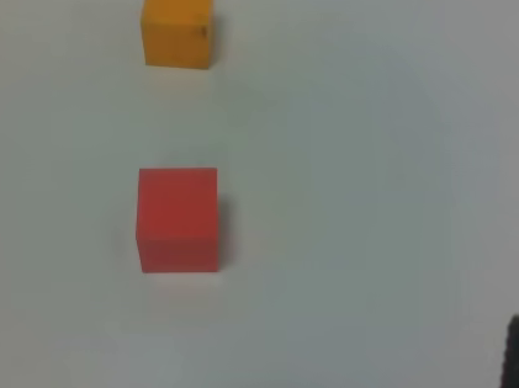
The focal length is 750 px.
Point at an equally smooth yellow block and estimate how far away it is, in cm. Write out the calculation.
Pixel: (176, 22)
Endpoints: (141, 20), (213, 23)
Size in the image = sqrt((213 - 141)^2 + (23 - 20)^2) = 72 px
Real size ≈ 4.3 cm
Distance = focal length * real size / size in the image = 750 * 4.3 / 72 = 44.8 cm
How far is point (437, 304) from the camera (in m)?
0.38
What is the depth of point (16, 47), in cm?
48.9
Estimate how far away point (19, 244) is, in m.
0.40
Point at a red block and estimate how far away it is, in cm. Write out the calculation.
Pixel: (176, 198)
Endpoints: (178, 169), (178, 271)
Size in the image = 271 - 169 = 102 px
Real size ≈ 5.3 cm
Distance = focal length * real size / size in the image = 750 * 5.3 / 102 = 39.0 cm
